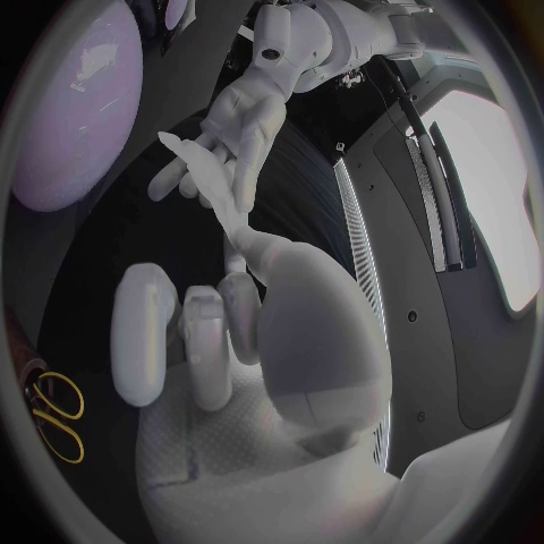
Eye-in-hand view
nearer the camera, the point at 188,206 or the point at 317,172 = The point at 188,206
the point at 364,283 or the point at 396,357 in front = The point at 396,357
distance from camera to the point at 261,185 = 1047 mm
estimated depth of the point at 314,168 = 1828 mm
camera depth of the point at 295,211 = 1193 mm
